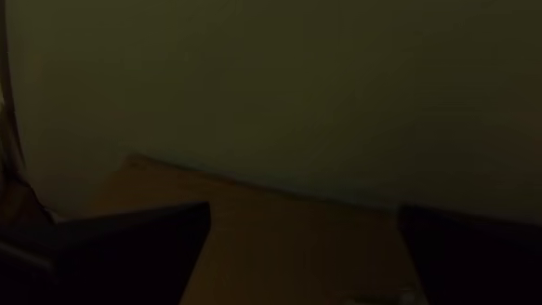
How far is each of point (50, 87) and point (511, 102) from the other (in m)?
0.899

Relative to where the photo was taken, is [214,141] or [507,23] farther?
[214,141]

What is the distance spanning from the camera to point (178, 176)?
1.955ft

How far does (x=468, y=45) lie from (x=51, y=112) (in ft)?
2.668

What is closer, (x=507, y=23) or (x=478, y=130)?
(x=507, y=23)

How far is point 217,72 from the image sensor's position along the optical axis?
1.611 feet

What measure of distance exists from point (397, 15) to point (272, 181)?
37.7cm

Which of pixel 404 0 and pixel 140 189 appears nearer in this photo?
pixel 404 0

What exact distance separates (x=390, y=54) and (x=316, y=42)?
0.370 feet

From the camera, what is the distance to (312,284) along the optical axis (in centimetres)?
47.6

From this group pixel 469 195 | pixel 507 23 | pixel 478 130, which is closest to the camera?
pixel 507 23

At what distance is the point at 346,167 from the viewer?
58.3 cm

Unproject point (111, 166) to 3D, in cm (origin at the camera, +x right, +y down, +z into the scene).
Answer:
(-35.6, 3.7, 65.4)

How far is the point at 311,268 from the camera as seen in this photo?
49.8 centimetres

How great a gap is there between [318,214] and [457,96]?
0.330 m

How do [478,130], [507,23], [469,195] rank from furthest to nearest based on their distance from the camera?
[469,195] > [478,130] > [507,23]

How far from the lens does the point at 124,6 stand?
43.6cm

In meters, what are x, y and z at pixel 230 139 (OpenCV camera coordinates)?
(-0.072, -0.023, 0.568)

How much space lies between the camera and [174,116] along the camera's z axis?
552 millimetres

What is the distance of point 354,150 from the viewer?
556mm

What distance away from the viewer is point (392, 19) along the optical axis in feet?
1.320

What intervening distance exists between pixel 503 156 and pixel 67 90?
0.891 m

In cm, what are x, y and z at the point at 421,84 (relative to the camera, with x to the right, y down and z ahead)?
(23.6, -10.6, 45.9)
